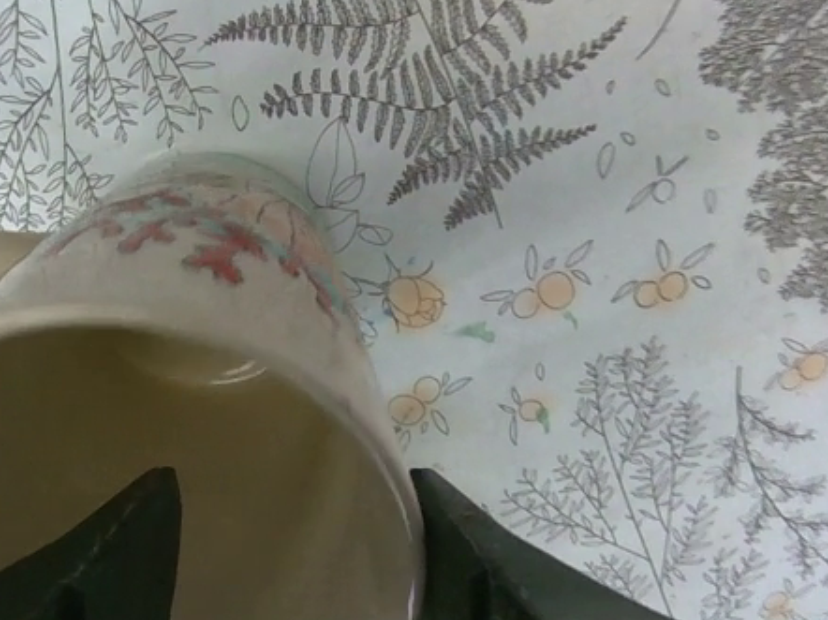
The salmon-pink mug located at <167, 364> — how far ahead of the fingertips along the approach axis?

3.3 inches

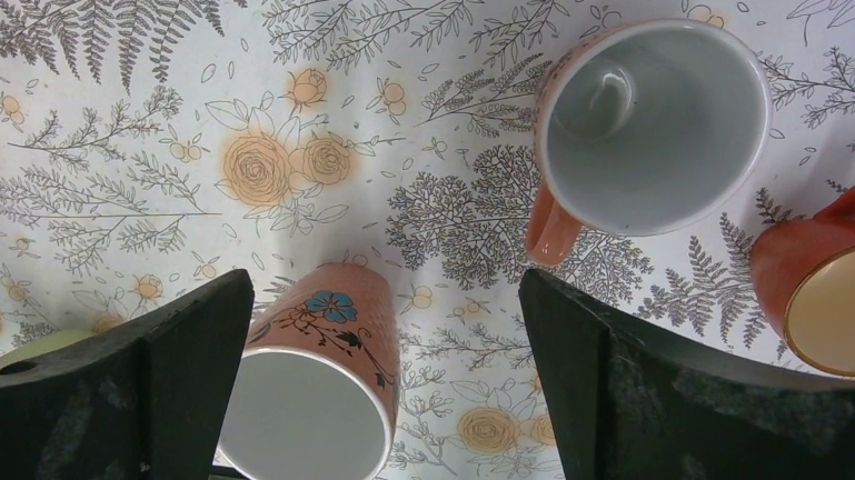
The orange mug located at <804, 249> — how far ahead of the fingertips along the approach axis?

1.5 inches

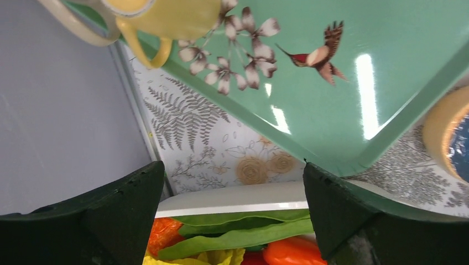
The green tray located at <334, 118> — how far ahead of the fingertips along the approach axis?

4.0 inches

